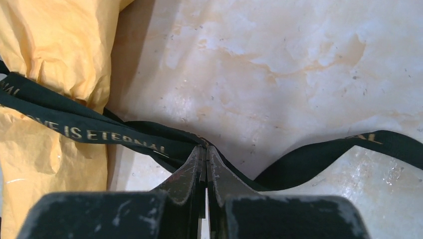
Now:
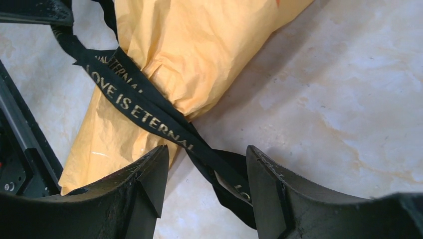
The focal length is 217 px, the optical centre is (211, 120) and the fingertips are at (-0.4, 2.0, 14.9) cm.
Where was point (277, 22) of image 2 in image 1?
out of view
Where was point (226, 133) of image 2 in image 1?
[150, 109]
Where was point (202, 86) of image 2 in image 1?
[87, 63]
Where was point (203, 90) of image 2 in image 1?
[89, 66]
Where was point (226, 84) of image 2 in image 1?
[104, 48]
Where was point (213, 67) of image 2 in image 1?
[86, 37]
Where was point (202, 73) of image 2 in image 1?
[81, 49]
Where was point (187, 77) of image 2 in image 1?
[69, 60]
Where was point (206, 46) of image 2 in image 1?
[69, 18]
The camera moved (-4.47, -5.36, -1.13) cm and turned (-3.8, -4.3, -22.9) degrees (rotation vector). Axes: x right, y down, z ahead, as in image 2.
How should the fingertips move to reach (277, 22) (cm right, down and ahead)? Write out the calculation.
Same point in image 1: out of view, so can't triangulate
Estimated depth ≈ 15.1 cm
Right of the camera = (x - centre x) × depth / focal length = (277 - 211) × 15.1 / 217 = 4.6 cm
Down from the camera = (y - centre y) × depth / focal length = (22 - 120) × 15.1 / 217 = -6.8 cm
From the fingertips = (right, down, depth) - fingertips = (4.6, -6.8, 15.1) - (-0.4, 2.0, 14.9) = (5.0, -8.8, 0.2) cm
Between the fingers? no
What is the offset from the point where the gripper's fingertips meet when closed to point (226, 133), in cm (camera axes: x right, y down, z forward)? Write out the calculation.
Same point in image 1: (150, 109)
Lens distortion: small
Without the rotation = (150, 109) rotated by (3.8, 4.3, 22.9) degrees = (178, 76)
Shift in y = 76 - 133 = -57 px
Pixels from centre = 76 - 120 = -44 px
Depth = (focal length × move down - pixels from centre × move ahead) / shift = (217 × (-5.36) - (-44) × (-1.13)) / (-57) = (-1163.12 - 49.72) / (-57) = -1212.84 / (-57) = 21.3 cm
Right of the camera = (x - centre x) × depth / focal length = (226 - 211) × 21.3 / 217 = 1.5 cm
Down from the camera = (y - centre y) × depth / focal length = (133 - 120) × 21.3 / 217 = 1.3 cm
From the fingertips = (right, down, depth) - fingertips = (1.5, 1.3, 21.3) - (-0.4, 2.0, 14.9) = (1.9, -0.7, 6.4) cm
Between the fingers? no
